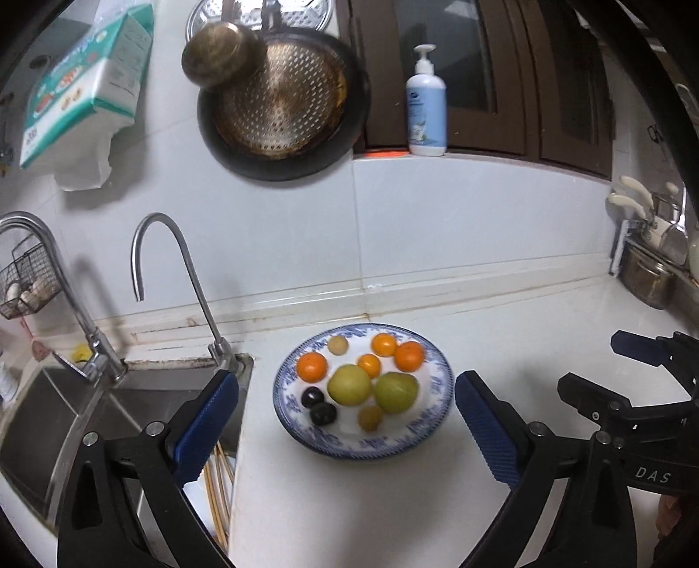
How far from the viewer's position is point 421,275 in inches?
17.06

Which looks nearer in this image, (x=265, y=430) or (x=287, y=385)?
(x=265, y=430)

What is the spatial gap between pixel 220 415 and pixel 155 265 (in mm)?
399

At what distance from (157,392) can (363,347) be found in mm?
343

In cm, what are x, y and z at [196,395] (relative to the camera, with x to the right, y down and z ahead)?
(-22.4, 14.7, 33.7)

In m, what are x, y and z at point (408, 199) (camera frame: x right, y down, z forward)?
(0.089, -0.142, 0.367)

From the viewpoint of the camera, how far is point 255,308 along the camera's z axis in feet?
1.37

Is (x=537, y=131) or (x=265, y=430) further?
(x=537, y=131)

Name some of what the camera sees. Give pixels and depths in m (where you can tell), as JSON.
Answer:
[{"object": "sink", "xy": [52, 420]}, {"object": "white worktop", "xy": [393, 502], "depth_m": 0.188}, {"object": "blue-patterned plate", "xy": [429, 430], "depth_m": 0.237}]

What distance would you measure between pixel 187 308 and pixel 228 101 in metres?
0.34

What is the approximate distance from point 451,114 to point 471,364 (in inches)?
15.90

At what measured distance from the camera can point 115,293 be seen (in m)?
0.38

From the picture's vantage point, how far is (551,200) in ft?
1.25

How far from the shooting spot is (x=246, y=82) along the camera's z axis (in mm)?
222

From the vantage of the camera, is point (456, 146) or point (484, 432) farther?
point (456, 146)

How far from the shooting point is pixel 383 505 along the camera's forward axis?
0.611 feet

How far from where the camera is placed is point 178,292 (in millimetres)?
396

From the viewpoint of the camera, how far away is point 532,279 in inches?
17.65
